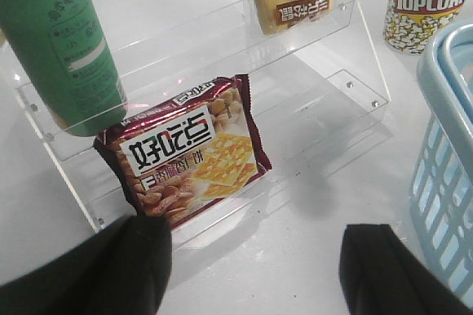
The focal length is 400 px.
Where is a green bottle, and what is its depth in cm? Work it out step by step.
Position in the image: (50, 22)
Edges: (22, 65), (103, 34)
Span in the image = √((103 - 22)² + (65 - 34)²) = 87 px
Actual span ≈ 6.3 cm
Depth = focal length × actual span / span in the image = 400 × 6.3 / 87 = 29.0 cm
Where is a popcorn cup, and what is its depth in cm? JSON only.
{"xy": [425, 3], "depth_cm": 51.6}
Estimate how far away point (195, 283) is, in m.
0.377
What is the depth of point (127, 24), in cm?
65.2
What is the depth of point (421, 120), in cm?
50.3
